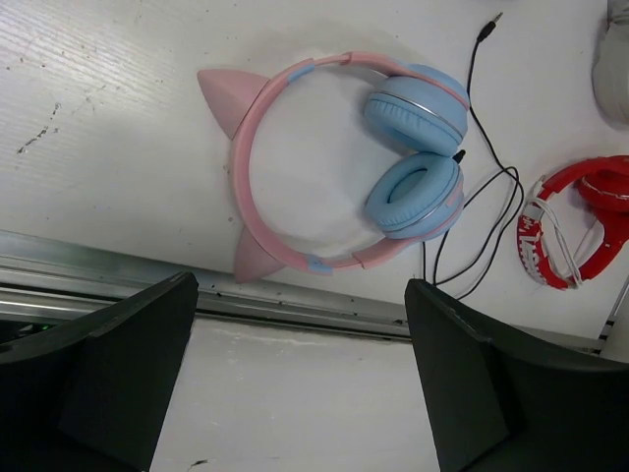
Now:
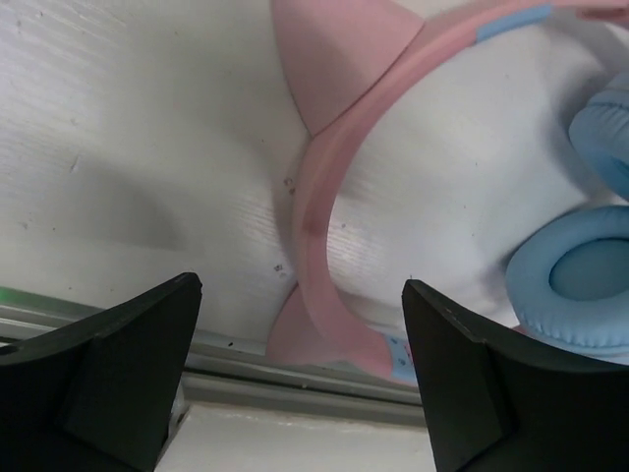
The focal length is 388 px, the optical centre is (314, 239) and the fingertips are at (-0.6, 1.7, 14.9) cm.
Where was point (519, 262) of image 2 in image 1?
[372, 198]
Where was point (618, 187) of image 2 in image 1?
[408, 144]
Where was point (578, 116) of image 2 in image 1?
[365, 108]
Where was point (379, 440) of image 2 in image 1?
[328, 348]
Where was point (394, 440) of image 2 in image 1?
[340, 348]
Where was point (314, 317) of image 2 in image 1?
[261, 242]
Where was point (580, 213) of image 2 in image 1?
[399, 164]
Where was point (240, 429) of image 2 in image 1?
[229, 342]
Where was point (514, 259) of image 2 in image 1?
[370, 198]
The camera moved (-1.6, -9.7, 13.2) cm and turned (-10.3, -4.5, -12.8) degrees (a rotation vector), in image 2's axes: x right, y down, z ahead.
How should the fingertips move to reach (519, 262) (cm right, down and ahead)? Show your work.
In image 1: (372, 198)
Lens distortion: small
Without the rotation = (372, 198) rotated by (10.3, 4.5, 12.8) degrees = (422, 143)
Parallax in y = 143 - 262 = -119 px
Pixels from centre = 143 - 239 = -96 px
Depth = (focal length × move down - pixels from centre × move ahead) / parallax = (388 × (-9.7) - (-96) × 13.2) / (-119) = (-3763.6 - (-1267.2)) / (-119) = -2496.4 / (-119) = 21.0 cm
Right of the camera ≈ 11.3 cm
Down from the camera ≈ 1.2 cm
Offset = (right, down, depth) - fingertips = (11.3, 1.2, 21.0) - (-0.6, 1.7, 14.9) = (11.9, -0.5, 6.1) cm
Between the fingers? no
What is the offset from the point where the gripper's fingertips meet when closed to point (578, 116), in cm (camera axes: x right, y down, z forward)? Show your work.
In image 1: (365, 108)
Lens distortion: small
Without the rotation = (365, 108) rotated by (10.3, 4.5, 12.8) degrees = (441, 42)
Parallax in x = 441 - 578 = -137 px
Pixels from centre = 441 - 314 = 127 px
Depth = (focal length × move right - pixels from centre × move ahead) / parallax = (388 × (-1.6) - 127 × 13.2) / (-137) = (-620.8 - 1676.4) / (-137) = -2297.2 / (-137) = 16.8 cm
Right of the camera ≈ 11.6 cm
Down from the camera ≈ -5.4 cm
Offset = (right, down, depth) - fingertips = (11.6, -5.4, 16.8) - (-0.6, 1.7, 14.9) = (12.2, -7.1, 1.9) cm
Between the fingers? no
